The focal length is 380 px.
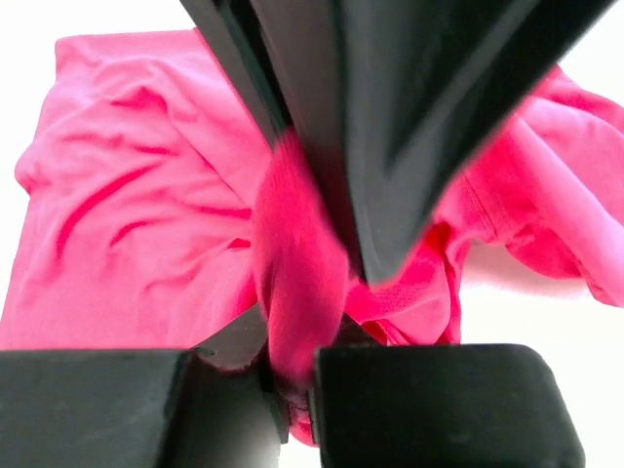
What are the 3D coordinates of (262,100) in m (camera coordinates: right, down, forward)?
(-0.009, -0.023, 0.064)

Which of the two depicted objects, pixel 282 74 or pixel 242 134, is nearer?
pixel 282 74

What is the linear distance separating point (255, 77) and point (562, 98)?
0.23 meters

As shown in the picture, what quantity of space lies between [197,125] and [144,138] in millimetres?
51

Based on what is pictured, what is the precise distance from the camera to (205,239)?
0.961 feet

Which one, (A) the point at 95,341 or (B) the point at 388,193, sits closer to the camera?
(B) the point at 388,193

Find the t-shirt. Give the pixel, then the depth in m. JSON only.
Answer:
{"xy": [146, 195], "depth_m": 0.312}

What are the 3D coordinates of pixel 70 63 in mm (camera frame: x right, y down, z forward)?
(-235, -169, 363)

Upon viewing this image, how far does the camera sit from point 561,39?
0.226ft

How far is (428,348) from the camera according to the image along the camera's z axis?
0.111 ft

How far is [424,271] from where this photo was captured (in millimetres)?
209

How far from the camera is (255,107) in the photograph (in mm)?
70

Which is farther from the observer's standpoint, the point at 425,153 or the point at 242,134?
the point at 242,134

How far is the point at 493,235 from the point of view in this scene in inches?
8.37

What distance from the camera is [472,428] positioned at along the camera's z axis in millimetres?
29

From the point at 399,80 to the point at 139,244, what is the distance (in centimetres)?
29.7

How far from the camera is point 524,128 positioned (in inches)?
7.36

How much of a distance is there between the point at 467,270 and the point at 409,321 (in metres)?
0.05
